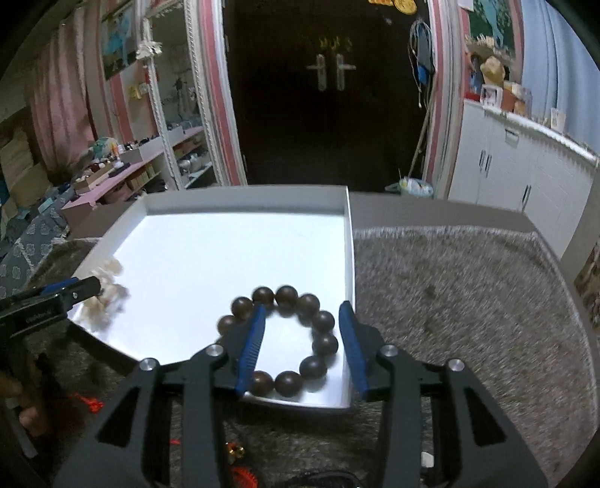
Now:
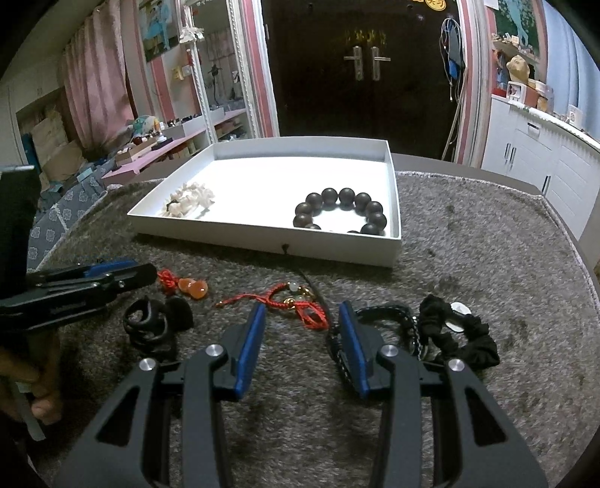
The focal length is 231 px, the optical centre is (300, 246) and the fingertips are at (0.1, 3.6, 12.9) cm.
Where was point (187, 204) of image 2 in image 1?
[108, 299]
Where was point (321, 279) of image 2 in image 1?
[251, 430]
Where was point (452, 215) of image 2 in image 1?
[432, 303]
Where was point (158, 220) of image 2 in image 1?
[76, 325]
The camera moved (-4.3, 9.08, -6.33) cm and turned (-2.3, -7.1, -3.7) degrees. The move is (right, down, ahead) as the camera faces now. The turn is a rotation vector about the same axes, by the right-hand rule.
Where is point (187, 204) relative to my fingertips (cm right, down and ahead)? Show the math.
In image 1: (108, 299)
Lens distortion: too large to triangulate
Depth by eye ~ 26.8 cm
Right of the camera ~ -14.5 cm
Down from the camera ~ -5.4 cm
Offset = (right, down, depth) - fingertips = (-14.5, -5.4, 26.8) - (0.1, 3.6, 12.9) = (-14.6, -9.0, 13.9) cm
Between the fingers? no
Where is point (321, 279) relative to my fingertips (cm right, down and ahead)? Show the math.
In image 1: (251, 430)
Lens distortion: too large to triangulate
Depth by eye ~ 18.9 cm
Right of the camera = (x - centre x) * depth / focal length = (321 - 300) * 18.9 / 231 = 1.7 cm
Down from the camera = (y - centre y) * depth / focal length = (279 - 246) * 18.9 / 231 = 2.7 cm
Offset = (right, down, depth) - fingertips = (1.7, 2.7, 18.9) - (0.1, 3.6, 12.9) = (1.6, -0.9, 6.0) cm
Between the fingers? no
